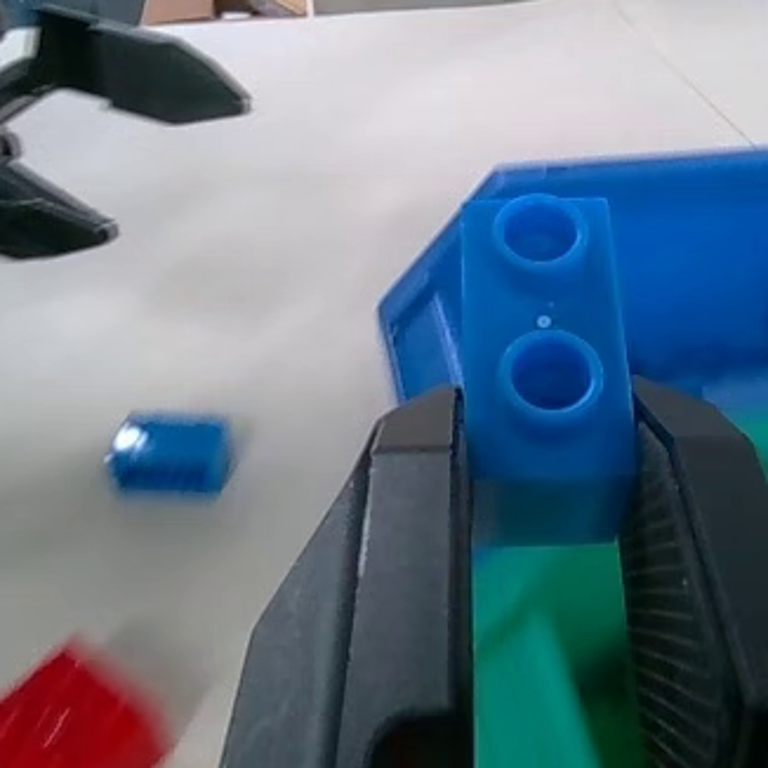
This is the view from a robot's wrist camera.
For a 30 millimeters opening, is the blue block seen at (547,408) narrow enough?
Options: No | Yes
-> Yes
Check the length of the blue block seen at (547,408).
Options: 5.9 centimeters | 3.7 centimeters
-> 3.7 centimeters
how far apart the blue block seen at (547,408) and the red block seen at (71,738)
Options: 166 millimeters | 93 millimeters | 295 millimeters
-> 166 millimeters
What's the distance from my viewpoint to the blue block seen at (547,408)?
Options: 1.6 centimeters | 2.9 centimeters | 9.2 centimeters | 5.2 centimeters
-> 9.2 centimeters
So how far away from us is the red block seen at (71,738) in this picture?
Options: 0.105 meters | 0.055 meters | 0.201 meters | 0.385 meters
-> 0.201 meters
